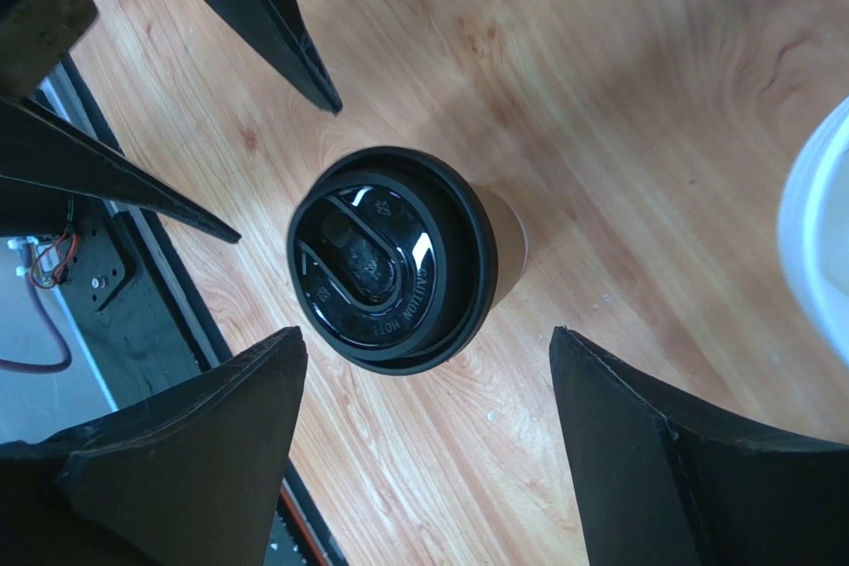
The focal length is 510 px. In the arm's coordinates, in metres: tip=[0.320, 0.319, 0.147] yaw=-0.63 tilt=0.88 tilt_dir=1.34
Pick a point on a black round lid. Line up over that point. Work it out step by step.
Black round lid: pixel (391, 237)
Going straight down, the gripper lands at: (469, 320)
Gap right in the image ≈ -0.024 m
Gap up in the image ≈ 0.030 m
Image right, in the arm's axes = (cos(yaw), sin(yaw)) = (cos(-0.63), sin(-0.63)) = (0.808, -0.589)
Image up, in the arm's axes = (-sin(yaw), cos(yaw)) = (0.589, 0.808)
Move = gap right · image right + gap up · image up = -0.024 · (0.808, -0.589) + 0.030 · (0.589, 0.808) = (-0.002, 0.038) m
Target = tip + move = (0.320, 0.319) + (-0.002, 0.038) = (0.318, 0.357) m
Distance to move = √((-0.002)² + 0.038²) = 0.038 m
Already lined up (within 0.02 m)? 0.038 ≥ 0.02, so no
